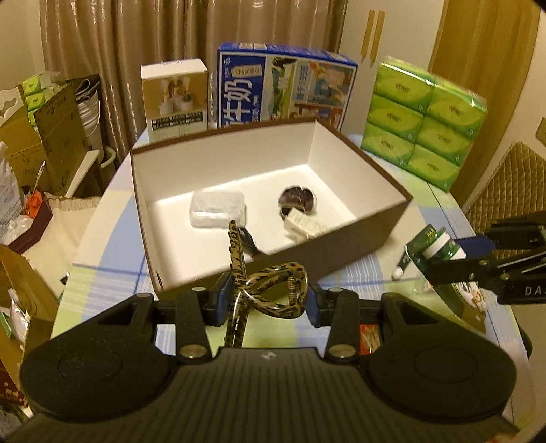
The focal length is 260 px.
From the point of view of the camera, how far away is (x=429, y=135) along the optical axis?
0.477 metres

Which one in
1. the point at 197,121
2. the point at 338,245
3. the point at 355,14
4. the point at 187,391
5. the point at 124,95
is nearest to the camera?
the point at 187,391

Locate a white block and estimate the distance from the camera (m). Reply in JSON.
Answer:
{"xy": [305, 224], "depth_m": 0.351}

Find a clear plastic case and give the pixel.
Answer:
[218,208]

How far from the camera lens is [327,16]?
0.987m

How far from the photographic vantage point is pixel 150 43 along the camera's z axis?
105.6 cm

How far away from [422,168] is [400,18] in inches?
21.77

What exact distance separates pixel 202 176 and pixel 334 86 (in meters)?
0.322

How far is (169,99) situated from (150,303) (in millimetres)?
459

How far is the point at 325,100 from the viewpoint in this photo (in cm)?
48.6

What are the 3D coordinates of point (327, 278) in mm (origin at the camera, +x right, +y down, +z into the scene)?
(85, 90, 351)

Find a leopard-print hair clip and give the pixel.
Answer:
[273, 290]

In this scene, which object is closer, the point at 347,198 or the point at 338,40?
the point at 347,198

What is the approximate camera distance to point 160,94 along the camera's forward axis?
0.414m

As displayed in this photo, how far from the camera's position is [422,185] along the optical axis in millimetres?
539

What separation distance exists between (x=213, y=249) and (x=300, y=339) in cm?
17.7

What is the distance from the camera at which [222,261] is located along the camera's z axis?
0.352 metres

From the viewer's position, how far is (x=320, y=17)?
0.990 metres

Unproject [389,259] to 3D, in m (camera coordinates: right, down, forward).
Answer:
(0.200, 0.072, 0.382)

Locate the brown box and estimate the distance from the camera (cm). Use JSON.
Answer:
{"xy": [341, 252], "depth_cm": 31.1}

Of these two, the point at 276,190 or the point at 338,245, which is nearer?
the point at 338,245
